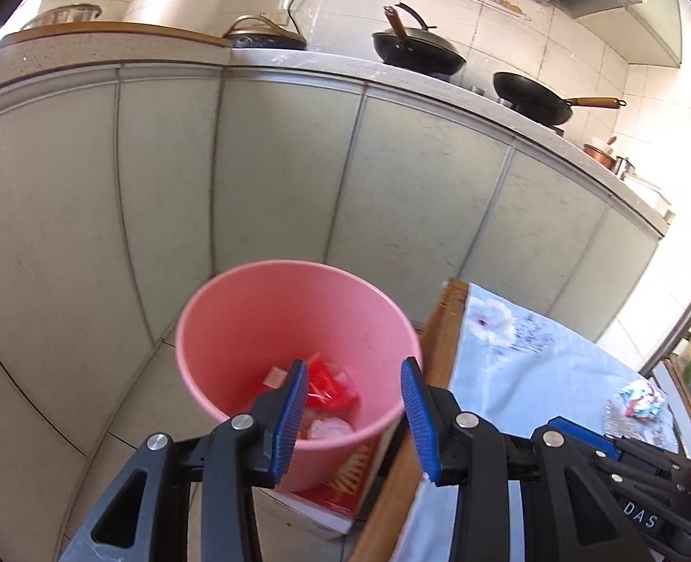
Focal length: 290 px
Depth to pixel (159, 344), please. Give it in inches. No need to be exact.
The depth is 27 inches.
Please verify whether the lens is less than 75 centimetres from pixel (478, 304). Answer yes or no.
Yes
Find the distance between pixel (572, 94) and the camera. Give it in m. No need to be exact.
0.84 metres, roughly.
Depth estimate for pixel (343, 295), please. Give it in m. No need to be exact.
Close to 0.35 metres.
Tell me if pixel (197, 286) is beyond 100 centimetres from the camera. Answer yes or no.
No
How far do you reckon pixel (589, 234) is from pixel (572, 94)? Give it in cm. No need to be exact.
About 80 centimetres apart.
